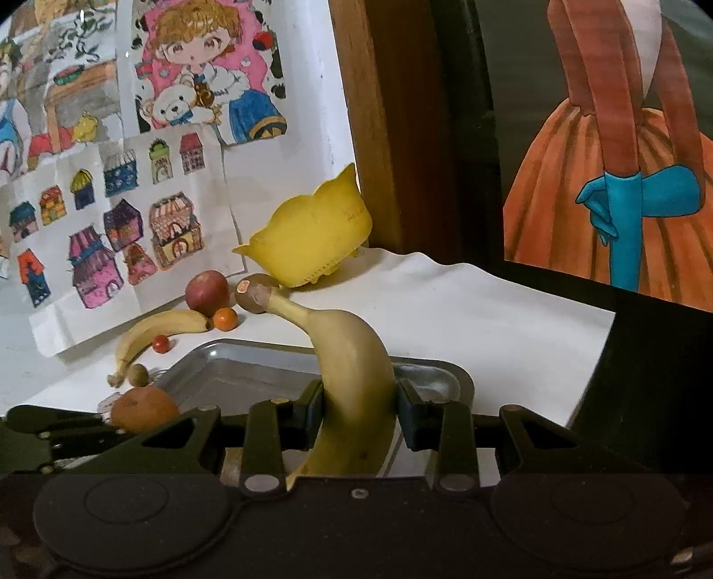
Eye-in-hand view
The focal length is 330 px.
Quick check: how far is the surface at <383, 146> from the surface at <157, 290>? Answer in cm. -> roughly 42.5 cm
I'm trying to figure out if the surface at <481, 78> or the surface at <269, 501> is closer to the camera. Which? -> the surface at <269, 501>
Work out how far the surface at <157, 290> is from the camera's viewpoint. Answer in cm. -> roughly 43.6 cm
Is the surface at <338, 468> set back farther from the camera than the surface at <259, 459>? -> yes
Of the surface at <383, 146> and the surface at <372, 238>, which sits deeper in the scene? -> the surface at <372, 238>
